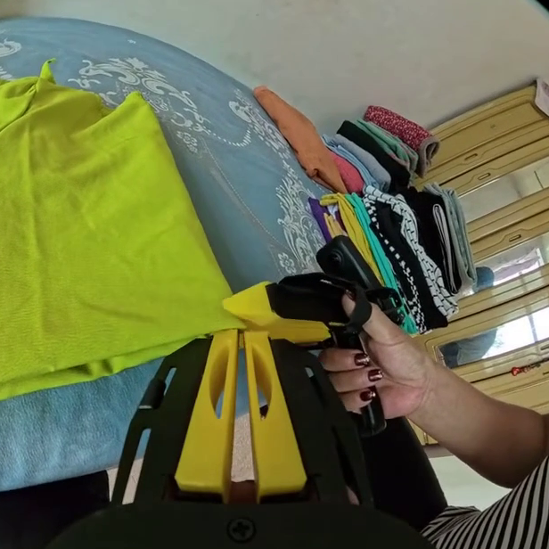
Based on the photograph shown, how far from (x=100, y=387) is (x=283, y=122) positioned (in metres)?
1.25

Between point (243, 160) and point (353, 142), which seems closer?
point (243, 160)

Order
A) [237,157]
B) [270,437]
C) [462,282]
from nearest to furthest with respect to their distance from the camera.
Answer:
1. [270,437]
2. [237,157]
3. [462,282]

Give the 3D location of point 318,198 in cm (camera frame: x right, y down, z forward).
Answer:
(17.2, -30.0, 97.6)

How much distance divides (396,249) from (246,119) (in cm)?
69.0

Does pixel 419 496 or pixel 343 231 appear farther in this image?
pixel 343 231

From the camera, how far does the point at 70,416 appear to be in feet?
0.45

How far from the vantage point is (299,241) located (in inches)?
25.91

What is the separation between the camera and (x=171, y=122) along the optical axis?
1.714ft

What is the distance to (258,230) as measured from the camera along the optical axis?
542mm

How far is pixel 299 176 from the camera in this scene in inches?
36.97

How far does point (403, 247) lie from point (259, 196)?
43.1cm

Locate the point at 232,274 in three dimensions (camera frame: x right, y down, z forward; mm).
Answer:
(-69, -2, 414)

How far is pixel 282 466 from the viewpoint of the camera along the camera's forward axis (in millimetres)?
56

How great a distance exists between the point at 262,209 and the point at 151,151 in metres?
0.31

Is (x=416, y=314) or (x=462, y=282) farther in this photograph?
(x=462, y=282)

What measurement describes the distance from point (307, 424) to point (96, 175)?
350 mm

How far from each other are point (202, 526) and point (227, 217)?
1.587 feet

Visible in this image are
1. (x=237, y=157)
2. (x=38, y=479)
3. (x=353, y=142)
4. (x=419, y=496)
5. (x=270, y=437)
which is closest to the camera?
(x=270, y=437)

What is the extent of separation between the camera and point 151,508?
1.38 inches

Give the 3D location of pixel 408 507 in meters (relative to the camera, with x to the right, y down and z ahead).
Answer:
(0.297, 0.432, 0.315)

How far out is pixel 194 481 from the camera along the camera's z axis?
4.8 cm

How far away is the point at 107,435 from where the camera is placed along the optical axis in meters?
0.15
